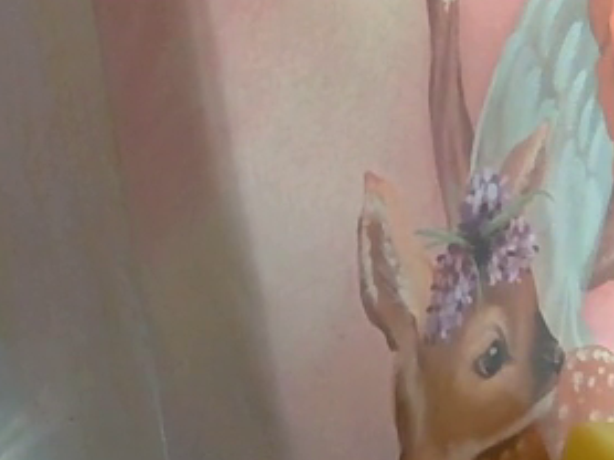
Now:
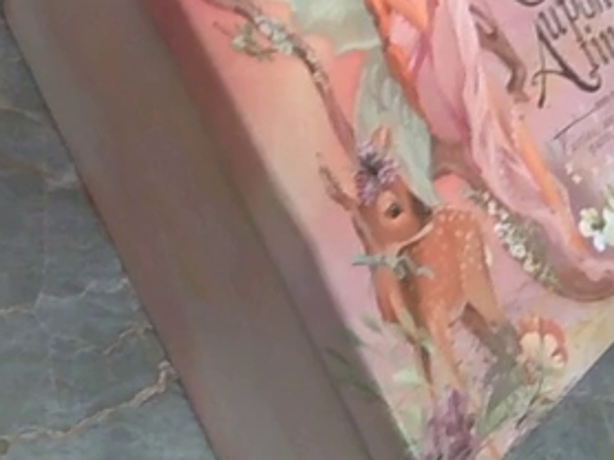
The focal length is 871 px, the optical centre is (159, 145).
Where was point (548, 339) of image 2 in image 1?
out of view
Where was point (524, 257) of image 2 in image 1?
out of view
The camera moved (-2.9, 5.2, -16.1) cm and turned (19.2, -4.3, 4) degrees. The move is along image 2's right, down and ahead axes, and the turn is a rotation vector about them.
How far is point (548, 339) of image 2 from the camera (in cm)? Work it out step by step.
Same point in image 1: out of view, so can't triangulate
Estimated depth ≈ 23.1 cm
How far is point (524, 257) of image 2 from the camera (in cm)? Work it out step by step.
Same point in image 1: out of view, so can't triangulate
Estimated depth ≈ 23.6 cm
